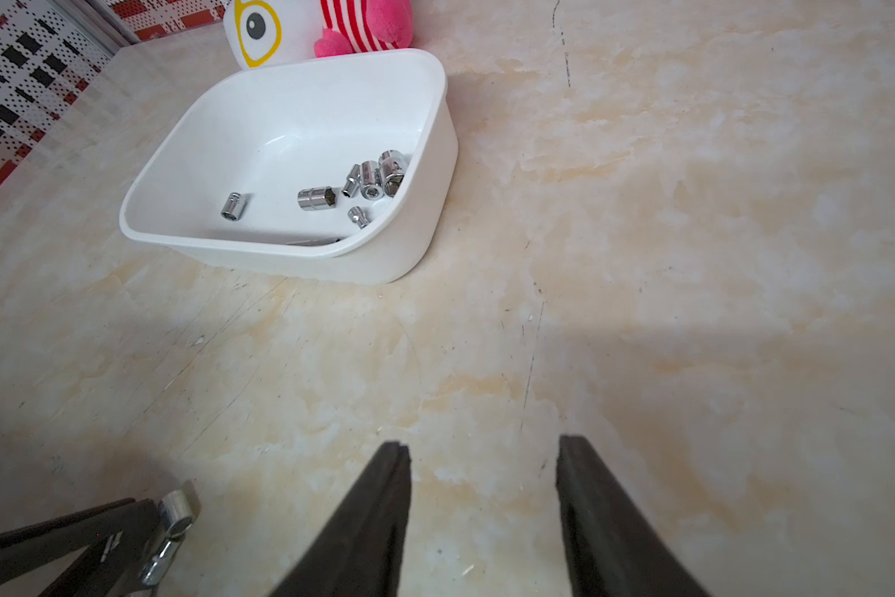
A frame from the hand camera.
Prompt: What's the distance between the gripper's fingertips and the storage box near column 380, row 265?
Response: roughly 16.0cm

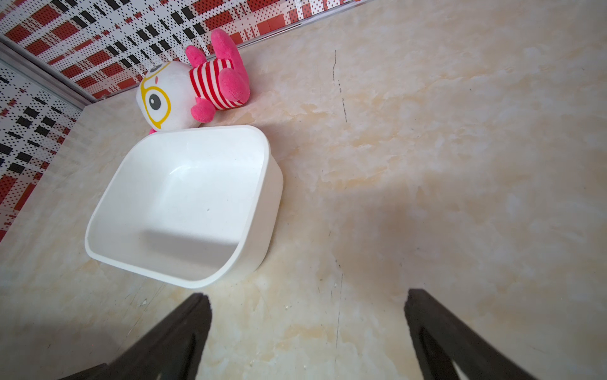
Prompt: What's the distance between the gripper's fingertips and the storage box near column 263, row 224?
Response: roughly 12.9cm

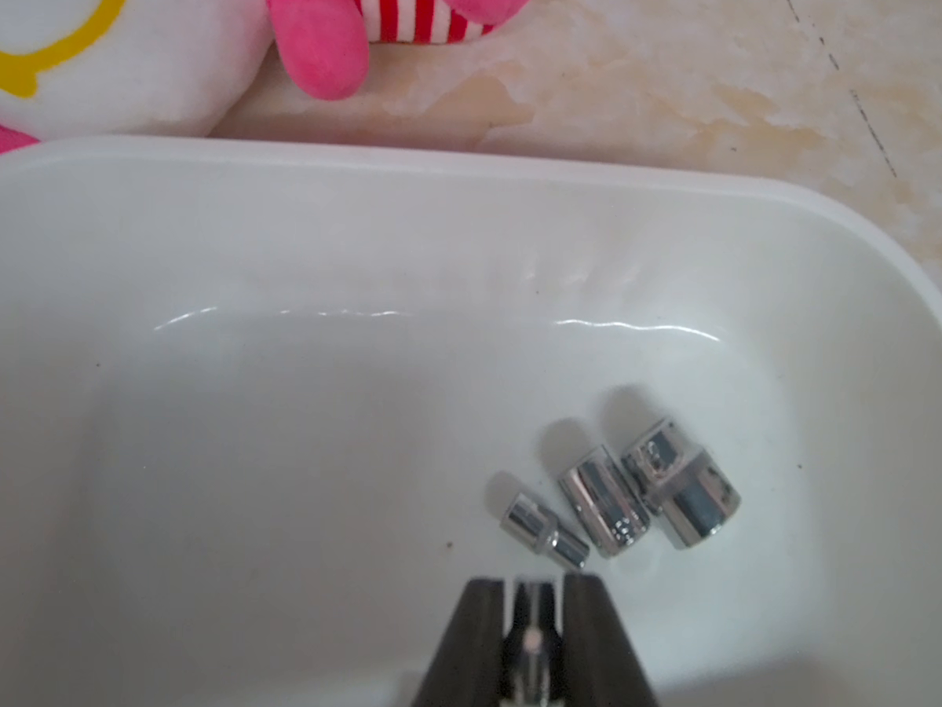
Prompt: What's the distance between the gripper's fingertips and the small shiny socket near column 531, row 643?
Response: roughly 1.7cm

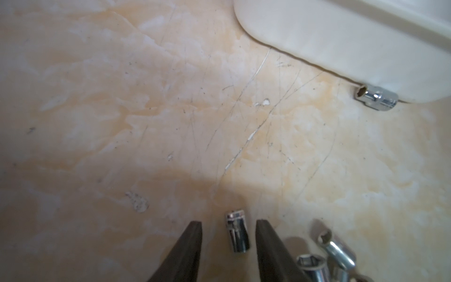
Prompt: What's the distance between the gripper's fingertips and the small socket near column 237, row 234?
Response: roughly 0.8cm

